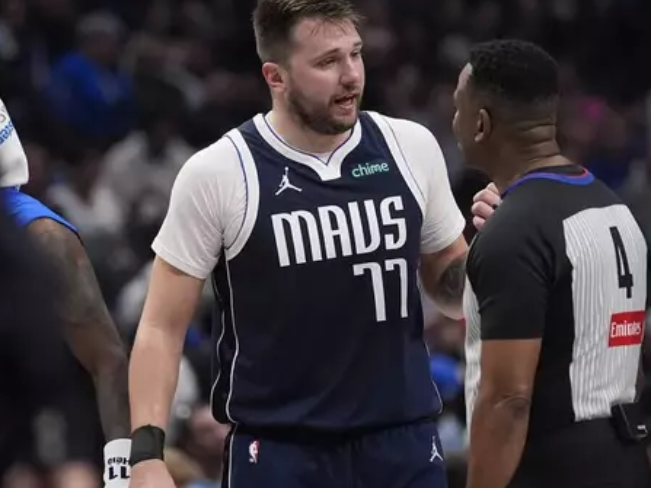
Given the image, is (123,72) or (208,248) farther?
(123,72)

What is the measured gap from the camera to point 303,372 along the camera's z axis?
10945 mm

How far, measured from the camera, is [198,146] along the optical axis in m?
28.5

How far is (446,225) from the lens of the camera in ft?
37.9

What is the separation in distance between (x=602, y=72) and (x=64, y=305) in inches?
1049

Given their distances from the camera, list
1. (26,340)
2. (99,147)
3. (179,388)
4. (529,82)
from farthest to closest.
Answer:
(99,147)
(179,388)
(529,82)
(26,340)

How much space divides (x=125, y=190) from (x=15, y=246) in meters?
21.5

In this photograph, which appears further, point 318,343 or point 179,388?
point 179,388

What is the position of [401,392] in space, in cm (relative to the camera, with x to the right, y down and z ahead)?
(22, 43, 1105)

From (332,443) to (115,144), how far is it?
56.2ft

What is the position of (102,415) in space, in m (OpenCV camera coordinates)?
(-0.59, 0.46, 10.11)

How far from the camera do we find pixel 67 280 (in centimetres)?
990

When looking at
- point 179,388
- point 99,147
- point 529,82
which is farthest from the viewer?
point 99,147

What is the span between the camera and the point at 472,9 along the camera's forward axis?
35976mm

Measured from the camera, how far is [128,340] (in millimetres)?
19669

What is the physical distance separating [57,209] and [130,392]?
11.3m

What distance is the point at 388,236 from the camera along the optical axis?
11126mm

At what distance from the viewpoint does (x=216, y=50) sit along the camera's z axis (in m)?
31.5

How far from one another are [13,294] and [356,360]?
569 centimetres

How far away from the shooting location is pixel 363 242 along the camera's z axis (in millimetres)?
11032

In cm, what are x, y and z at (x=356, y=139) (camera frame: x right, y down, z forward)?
(9, -32, 1149)

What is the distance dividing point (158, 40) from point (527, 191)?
67.6ft

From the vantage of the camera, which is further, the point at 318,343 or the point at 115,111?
the point at 115,111
